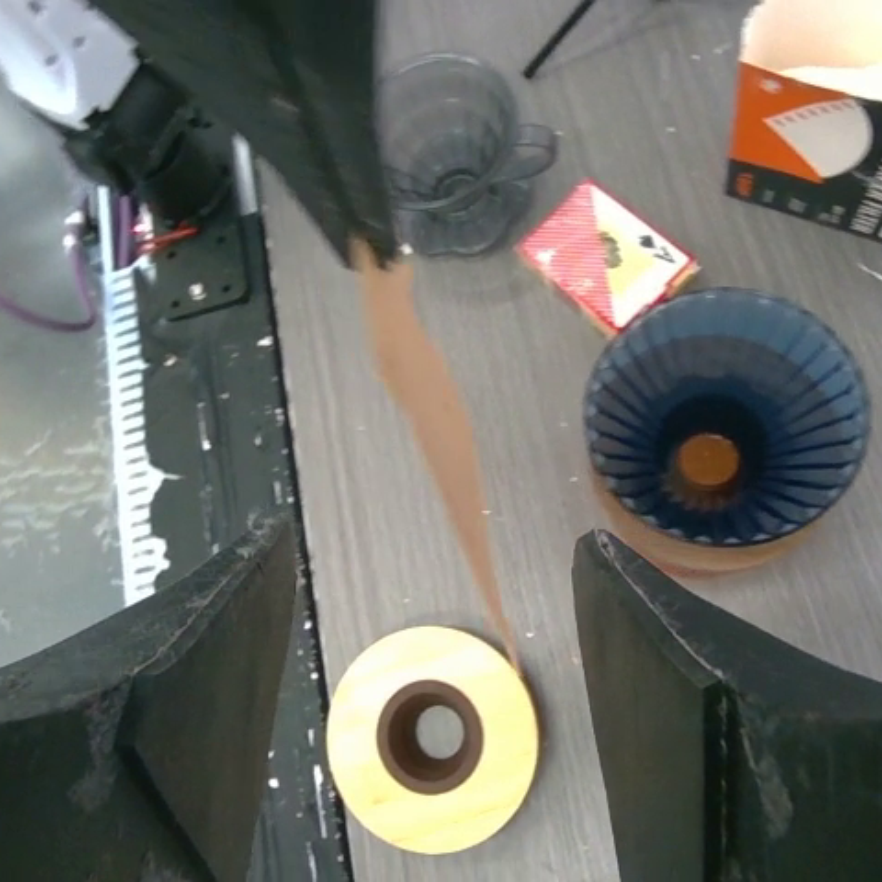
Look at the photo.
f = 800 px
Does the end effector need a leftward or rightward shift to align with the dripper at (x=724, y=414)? Right.
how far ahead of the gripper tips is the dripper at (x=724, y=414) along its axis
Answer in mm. 146 mm.
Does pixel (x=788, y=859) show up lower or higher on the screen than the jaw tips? Lower.
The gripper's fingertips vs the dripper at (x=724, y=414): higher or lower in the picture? Lower.
